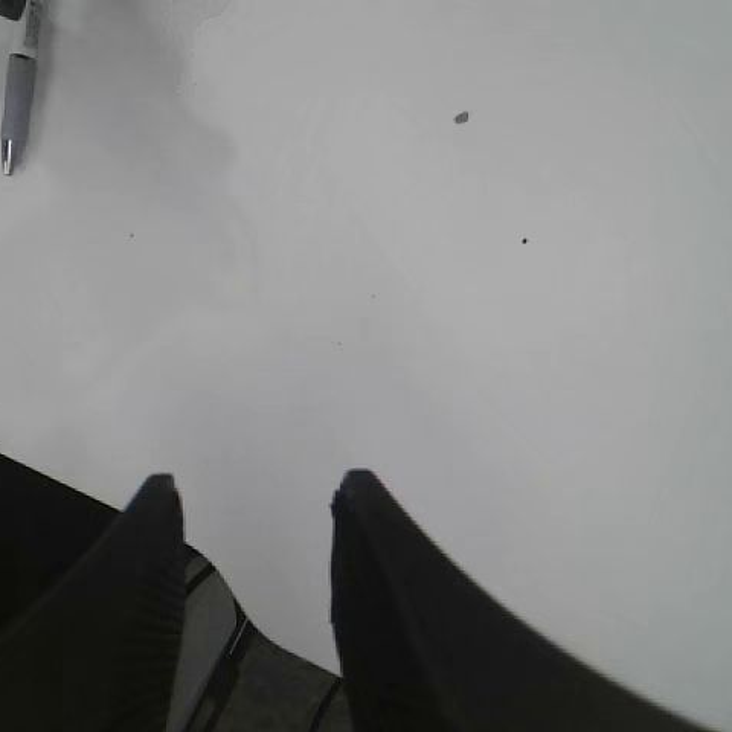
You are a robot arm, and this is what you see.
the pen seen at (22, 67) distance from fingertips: 30 centimetres
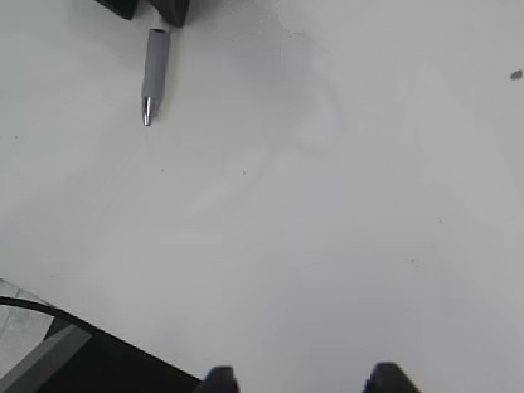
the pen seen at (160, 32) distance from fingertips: 30 centimetres
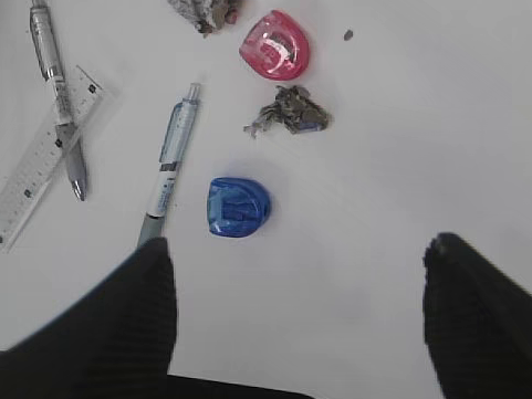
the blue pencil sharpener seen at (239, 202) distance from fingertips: 23 centimetres
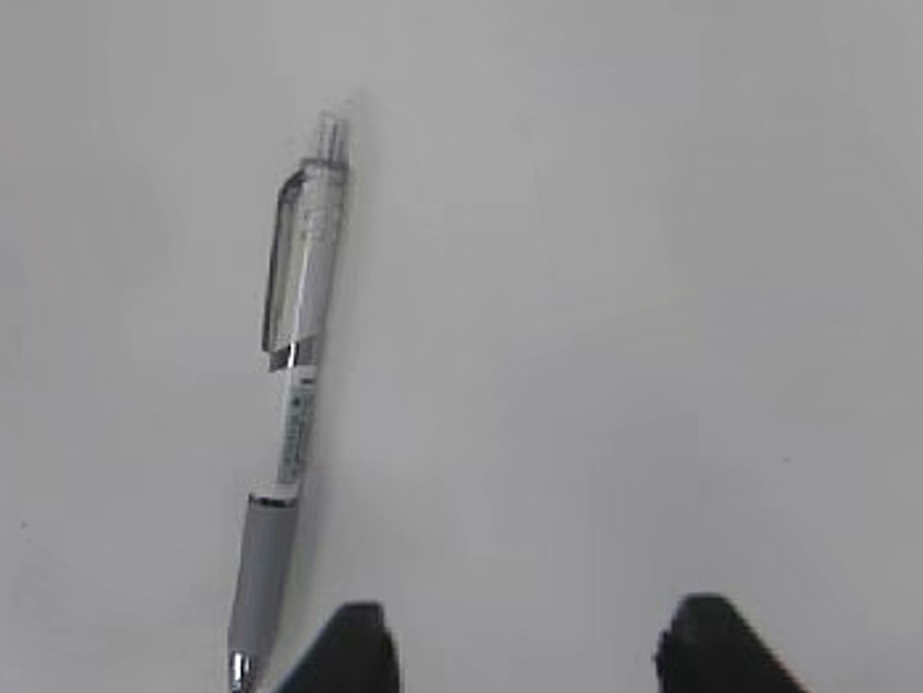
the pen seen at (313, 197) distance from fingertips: 21 centimetres
